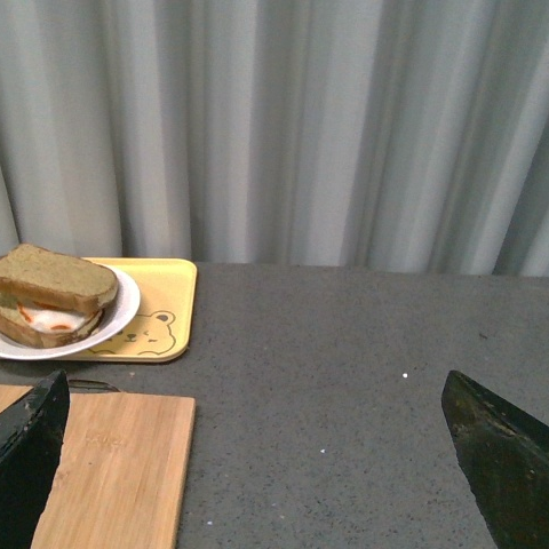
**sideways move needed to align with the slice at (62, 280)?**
It's 17.5 centimeters to the left.

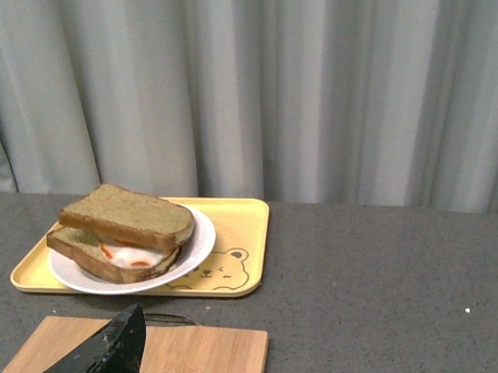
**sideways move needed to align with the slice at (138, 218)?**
It's 17.5 centimeters to the left.

